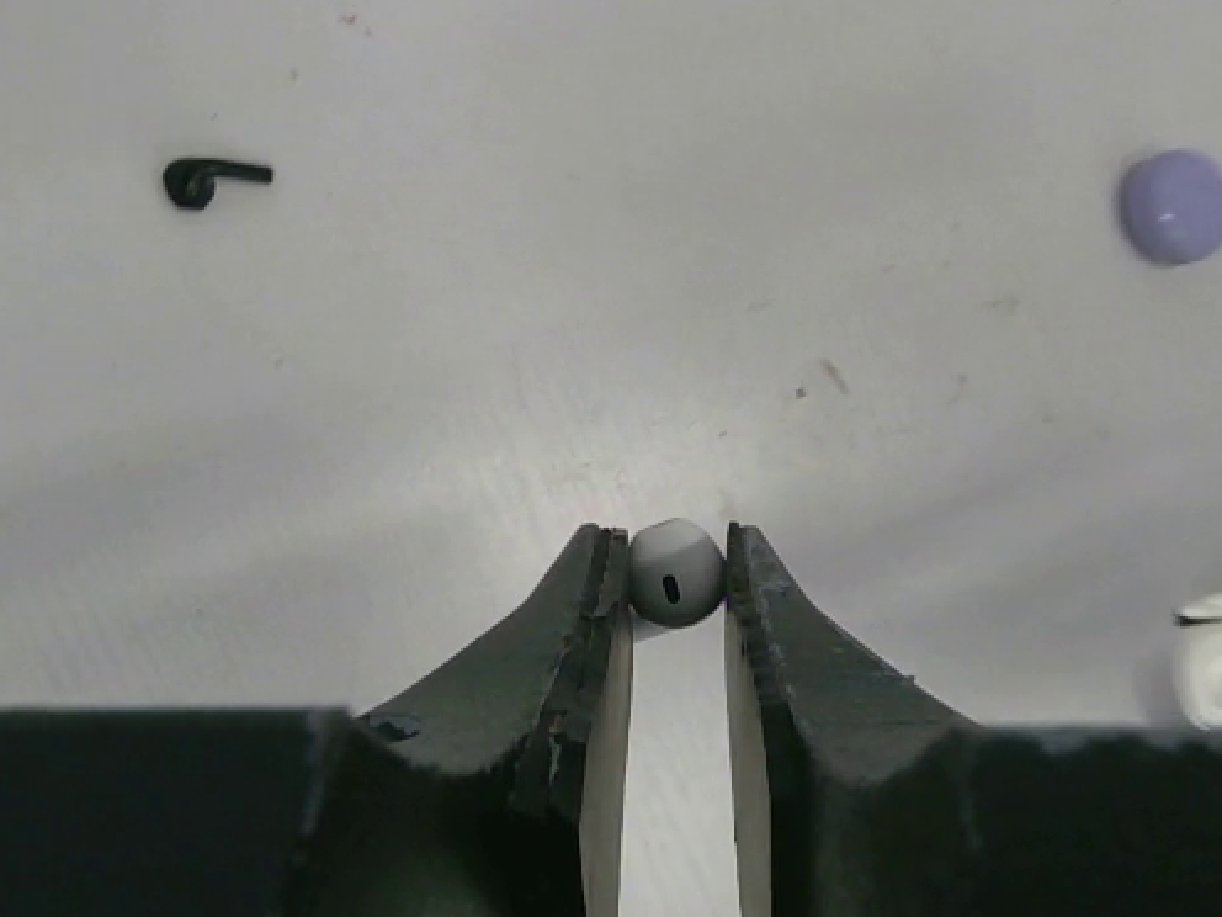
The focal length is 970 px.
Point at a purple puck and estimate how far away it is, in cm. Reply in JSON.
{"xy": [1178, 208], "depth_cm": 40.9}
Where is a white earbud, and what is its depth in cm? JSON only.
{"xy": [673, 560], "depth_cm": 14.3}
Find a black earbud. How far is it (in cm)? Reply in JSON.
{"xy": [188, 178], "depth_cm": 30.6}
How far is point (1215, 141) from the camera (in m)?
0.44
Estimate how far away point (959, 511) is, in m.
0.38
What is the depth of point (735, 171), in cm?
37.0
